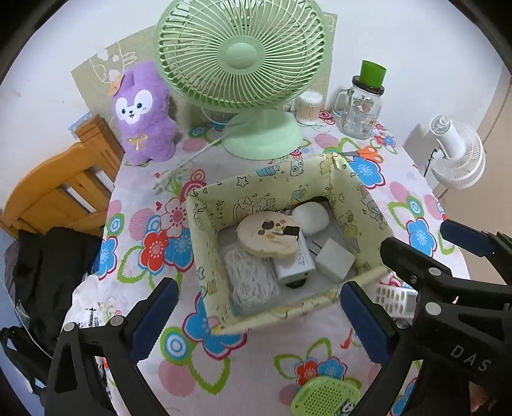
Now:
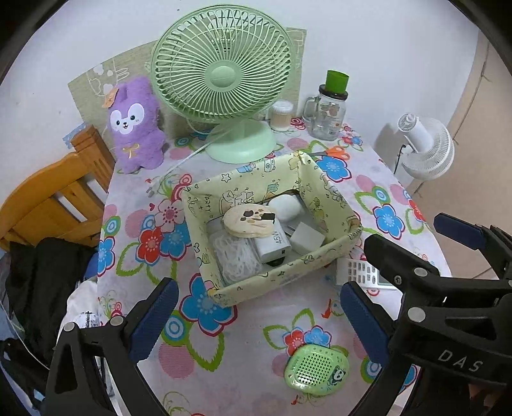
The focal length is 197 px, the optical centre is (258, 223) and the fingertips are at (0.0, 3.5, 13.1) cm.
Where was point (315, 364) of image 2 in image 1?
[325, 397]
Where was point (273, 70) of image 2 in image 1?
[304, 52]
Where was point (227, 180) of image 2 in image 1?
[243, 184]
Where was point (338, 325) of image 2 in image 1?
[355, 357]
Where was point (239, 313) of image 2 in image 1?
[249, 338]
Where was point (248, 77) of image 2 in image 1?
[272, 58]
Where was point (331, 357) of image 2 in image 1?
[342, 390]
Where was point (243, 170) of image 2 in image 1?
[264, 172]
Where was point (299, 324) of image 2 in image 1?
[314, 354]
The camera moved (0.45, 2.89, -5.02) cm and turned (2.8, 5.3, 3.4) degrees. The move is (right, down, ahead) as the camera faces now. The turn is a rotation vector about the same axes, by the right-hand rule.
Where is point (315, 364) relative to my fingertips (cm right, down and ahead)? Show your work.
Same point in image 1: (325, 397)
Lens distortion: too large to triangulate
Depth ≈ 21.4 cm
Right of the camera ≈ 8.0 cm
Down from the camera ≈ 19.8 cm
From the fingertips = (right, down, depth) − fingertips = (8.0, 19.8, 21.4) − (0.0, 3.5, 13.1) = (8.0, 16.3, 8.3) cm
Is that point where the fingertips would close? no
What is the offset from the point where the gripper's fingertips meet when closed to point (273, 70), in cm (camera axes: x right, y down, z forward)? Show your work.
Same point in image 1: (304, 52)
Lens distortion: too large to triangulate
Depth ≈ 21.9 cm
Right of the camera ≈ 2.3 cm
Down from the camera ≈ -21.9 cm
From the fingertips = (right, down, depth) − fingertips = (2.3, -21.9, 21.9) − (0.0, 3.5, 13.1) = (2.3, -25.4, 8.8) cm
Is that point where the fingertips would close? no
